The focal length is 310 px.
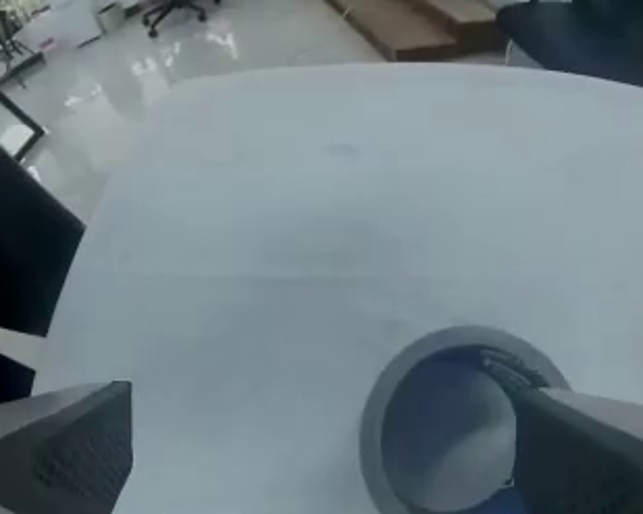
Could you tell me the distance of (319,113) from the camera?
27.5cm

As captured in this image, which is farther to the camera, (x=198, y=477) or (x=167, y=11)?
(x=167, y=11)

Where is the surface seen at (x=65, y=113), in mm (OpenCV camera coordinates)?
(-1570, -854, 1522)

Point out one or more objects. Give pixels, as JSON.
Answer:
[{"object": "roll", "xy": [386, 435]}]

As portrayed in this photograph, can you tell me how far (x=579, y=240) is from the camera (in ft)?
0.64

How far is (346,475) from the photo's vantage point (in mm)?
151

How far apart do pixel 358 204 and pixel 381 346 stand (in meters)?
0.10

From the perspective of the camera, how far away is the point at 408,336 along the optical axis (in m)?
0.18

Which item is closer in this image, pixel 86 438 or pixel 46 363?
pixel 86 438

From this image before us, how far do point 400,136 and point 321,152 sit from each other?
0.07 meters

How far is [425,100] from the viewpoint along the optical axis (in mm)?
272

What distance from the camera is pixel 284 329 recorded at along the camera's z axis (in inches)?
7.52

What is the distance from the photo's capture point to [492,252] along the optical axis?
0.20 metres

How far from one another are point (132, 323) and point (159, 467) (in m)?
0.10

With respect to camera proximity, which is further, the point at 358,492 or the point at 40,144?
the point at 40,144

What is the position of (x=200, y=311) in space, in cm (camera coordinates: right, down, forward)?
(-7.9, 3.6, 20.1)

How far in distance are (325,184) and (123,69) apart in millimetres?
2148

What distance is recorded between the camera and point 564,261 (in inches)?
7.47
